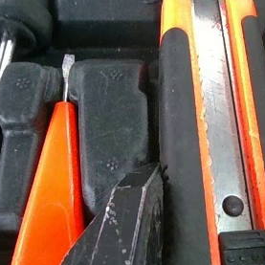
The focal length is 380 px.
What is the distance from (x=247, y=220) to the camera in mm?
90

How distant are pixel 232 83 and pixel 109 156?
4.1 cm

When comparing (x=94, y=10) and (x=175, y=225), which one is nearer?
(x=175, y=225)

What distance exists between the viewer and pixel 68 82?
0.378ft

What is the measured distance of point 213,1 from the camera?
0.414ft

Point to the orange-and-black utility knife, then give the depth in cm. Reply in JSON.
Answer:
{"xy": [209, 115], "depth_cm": 10.4}

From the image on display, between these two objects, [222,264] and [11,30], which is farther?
[11,30]

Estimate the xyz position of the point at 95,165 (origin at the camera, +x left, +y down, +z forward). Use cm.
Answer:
(0.9, 0.9, 10.0)

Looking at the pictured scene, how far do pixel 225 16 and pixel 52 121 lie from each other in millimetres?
63

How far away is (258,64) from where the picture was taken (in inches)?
4.24

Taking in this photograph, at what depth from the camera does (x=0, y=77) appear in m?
0.118

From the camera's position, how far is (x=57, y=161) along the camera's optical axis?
10.2cm

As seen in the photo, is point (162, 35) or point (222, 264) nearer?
point (222, 264)

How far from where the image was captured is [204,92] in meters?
0.108

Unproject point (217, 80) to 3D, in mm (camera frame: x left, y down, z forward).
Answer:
(-25, -16, 110)

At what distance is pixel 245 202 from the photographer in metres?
0.092

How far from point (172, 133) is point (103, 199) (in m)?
0.024

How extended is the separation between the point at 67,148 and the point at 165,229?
3.7 centimetres
